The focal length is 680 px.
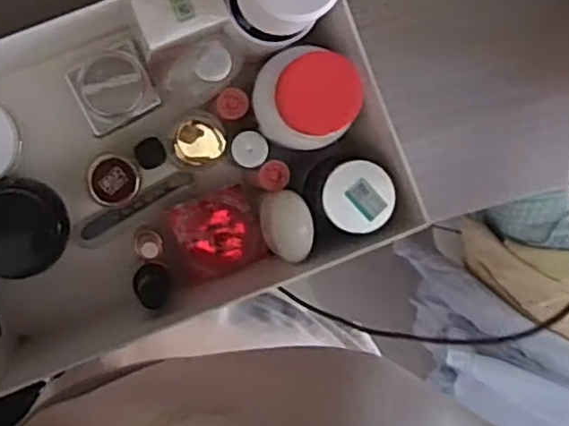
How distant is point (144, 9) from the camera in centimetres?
39.5

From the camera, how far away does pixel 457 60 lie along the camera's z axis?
58.9cm

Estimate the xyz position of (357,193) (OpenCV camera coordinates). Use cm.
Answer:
(4.2, -1.4, 44.6)

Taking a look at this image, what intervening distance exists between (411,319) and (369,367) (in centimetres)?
90.9

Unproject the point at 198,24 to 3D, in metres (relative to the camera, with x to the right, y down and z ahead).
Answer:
(-0.054, -0.115, 0.402)

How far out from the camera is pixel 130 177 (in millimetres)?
470

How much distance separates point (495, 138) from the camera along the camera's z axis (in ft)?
1.950

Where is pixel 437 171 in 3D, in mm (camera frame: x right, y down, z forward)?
(121, -37, 597)

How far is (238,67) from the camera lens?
17.83 inches

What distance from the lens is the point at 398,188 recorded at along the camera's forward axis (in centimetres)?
45.1

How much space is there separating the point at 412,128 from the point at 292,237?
205 millimetres

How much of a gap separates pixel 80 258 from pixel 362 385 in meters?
0.288

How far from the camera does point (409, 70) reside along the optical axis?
1.948 feet

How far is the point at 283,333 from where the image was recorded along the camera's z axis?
0.554m

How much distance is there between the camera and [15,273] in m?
0.461

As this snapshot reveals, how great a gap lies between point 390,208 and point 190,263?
5.67 inches
